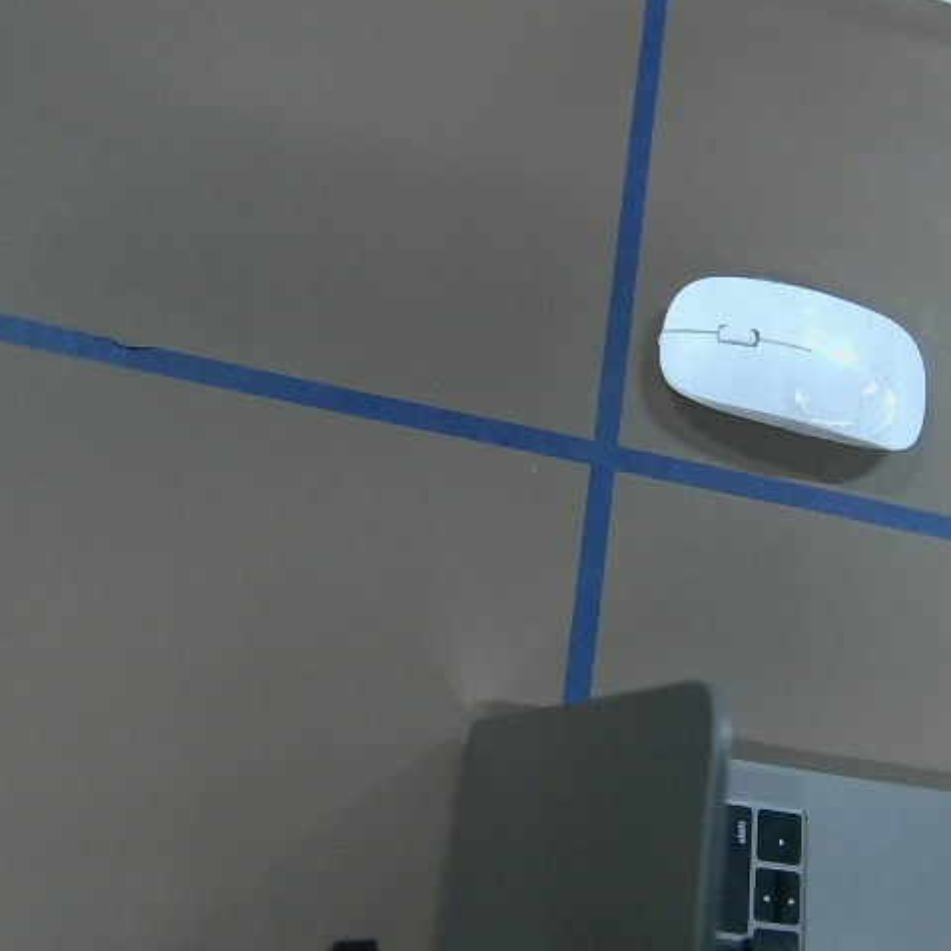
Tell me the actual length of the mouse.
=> 11.0 cm
